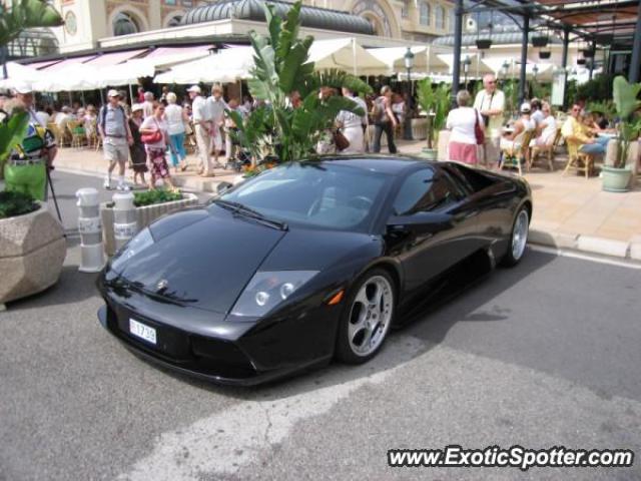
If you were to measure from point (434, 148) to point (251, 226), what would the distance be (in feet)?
35.4

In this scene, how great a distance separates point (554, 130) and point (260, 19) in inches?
898

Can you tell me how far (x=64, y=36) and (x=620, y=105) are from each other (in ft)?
145

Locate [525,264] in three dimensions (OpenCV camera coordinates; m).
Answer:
(2.23, 0.26, 6.29)

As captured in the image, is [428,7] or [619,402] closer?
[619,402]

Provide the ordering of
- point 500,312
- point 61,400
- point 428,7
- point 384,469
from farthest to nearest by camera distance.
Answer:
point 428,7 → point 500,312 → point 61,400 → point 384,469

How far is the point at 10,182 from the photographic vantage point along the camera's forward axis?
5566mm

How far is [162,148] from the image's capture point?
1048 centimetres

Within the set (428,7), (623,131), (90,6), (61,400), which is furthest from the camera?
(428,7)

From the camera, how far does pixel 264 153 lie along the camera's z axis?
833cm

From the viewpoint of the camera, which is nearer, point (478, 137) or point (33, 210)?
point (33, 210)

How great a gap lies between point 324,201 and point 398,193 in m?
0.57

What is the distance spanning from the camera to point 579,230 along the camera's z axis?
729cm

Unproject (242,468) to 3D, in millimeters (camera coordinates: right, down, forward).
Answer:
(-381, 1117, 2834)

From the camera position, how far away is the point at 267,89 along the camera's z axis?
27.1 ft

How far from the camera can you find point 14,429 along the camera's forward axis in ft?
10.2

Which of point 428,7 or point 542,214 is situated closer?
point 542,214

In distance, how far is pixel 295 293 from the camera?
3352mm

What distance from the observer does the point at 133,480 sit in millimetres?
2727

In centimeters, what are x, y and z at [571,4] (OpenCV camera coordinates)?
(641, -602, 1477)

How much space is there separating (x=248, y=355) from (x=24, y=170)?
3623 millimetres

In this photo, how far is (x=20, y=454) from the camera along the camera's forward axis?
2.90m

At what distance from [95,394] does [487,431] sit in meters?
2.28
